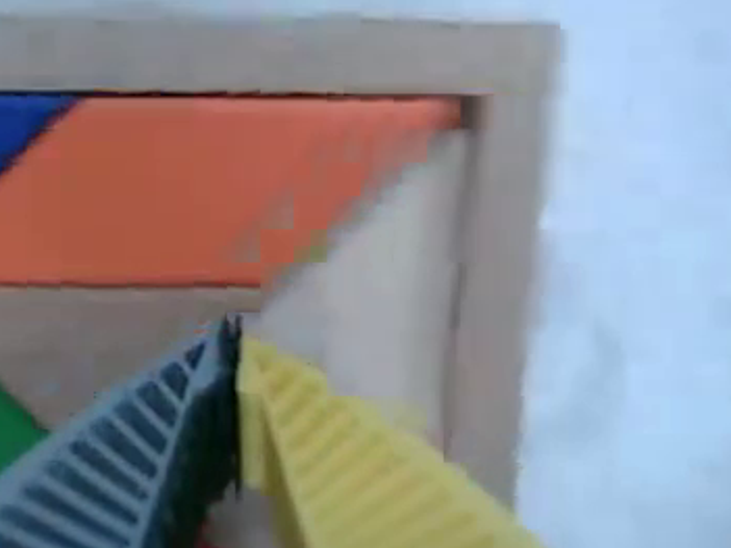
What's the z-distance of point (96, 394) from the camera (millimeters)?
138 mm
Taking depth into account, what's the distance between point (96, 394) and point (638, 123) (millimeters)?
87 mm
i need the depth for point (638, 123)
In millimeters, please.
134 mm
